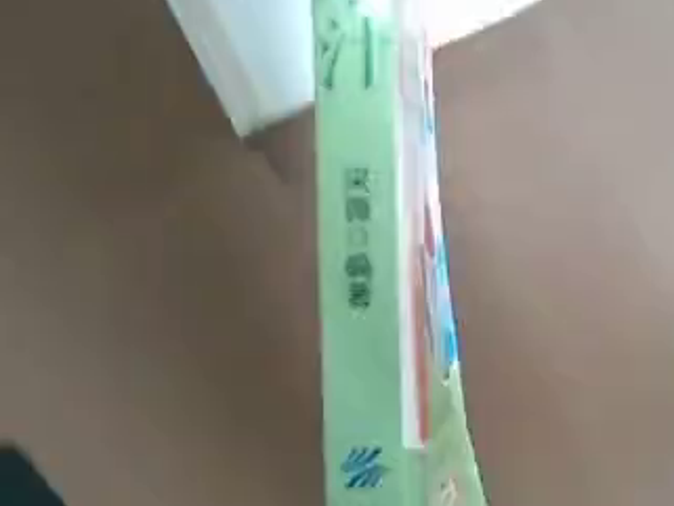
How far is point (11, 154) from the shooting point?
0.40 meters

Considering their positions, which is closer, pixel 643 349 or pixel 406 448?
pixel 406 448

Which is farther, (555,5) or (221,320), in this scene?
(555,5)

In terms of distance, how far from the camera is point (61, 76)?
0.41 metres

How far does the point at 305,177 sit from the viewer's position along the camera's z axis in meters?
0.47

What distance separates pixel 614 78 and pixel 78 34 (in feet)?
1.29

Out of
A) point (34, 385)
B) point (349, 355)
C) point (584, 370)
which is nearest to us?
point (349, 355)

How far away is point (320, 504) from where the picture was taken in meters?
0.46

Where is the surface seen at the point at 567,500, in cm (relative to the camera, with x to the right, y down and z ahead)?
(16.4, 17.7, 55.8)

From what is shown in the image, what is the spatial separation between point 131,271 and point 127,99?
0.283 ft

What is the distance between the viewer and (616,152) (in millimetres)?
611

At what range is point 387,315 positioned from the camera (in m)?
0.11

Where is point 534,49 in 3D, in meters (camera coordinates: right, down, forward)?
(0.140, -0.144, 0.574)

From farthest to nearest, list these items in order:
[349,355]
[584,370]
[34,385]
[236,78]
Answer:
[584,370], [236,78], [34,385], [349,355]

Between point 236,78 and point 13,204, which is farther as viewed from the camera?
point 236,78

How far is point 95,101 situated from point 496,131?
0.26m

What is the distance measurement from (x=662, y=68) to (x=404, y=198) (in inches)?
24.21

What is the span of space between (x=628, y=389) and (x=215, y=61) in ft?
1.27

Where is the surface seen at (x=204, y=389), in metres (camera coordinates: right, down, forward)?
(-0.068, 0.072, 0.432)

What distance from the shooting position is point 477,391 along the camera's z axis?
0.52 metres

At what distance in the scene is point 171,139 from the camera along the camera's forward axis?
0.43 metres

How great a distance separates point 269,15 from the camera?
1.391ft

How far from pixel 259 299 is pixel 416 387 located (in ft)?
1.12
